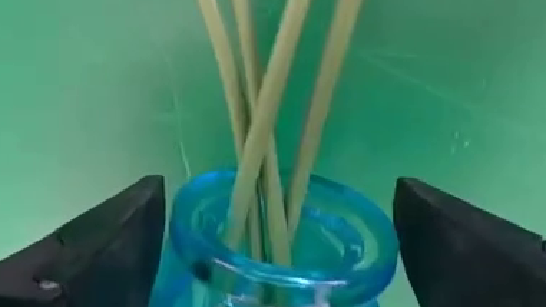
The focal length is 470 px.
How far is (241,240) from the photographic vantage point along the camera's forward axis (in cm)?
11.0

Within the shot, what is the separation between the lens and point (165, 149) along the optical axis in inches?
5.22

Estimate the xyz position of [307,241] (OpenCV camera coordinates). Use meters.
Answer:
(0.008, 0.021, 0.117)

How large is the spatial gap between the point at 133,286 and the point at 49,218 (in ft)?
0.207

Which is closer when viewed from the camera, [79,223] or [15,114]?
[79,223]

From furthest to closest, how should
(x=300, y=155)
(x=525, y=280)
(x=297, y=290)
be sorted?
(x=300, y=155) > (x=297, y=290) > (x=525, y=280)

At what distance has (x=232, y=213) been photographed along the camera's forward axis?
109mm

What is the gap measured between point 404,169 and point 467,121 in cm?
2.1

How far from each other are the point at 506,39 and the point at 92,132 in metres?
0.115

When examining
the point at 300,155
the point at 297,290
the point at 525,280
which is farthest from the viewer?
the point at 300,155

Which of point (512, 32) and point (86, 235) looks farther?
point (512, 32)

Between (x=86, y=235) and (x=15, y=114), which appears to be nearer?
(x=86, y=235)

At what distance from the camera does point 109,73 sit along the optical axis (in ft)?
0.412

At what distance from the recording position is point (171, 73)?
0.413 ft

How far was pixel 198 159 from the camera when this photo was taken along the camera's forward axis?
13.3 cm

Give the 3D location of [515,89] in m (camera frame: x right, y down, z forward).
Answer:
(0.063, -0.017, 0.127)

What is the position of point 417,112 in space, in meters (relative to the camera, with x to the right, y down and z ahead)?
(0.038, -0.011, 0.129)

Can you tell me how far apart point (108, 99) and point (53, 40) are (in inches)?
0.88

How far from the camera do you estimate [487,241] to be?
78 mm

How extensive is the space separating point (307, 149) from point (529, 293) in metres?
0.062

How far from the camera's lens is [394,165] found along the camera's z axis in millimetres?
134

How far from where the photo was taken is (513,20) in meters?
0.122
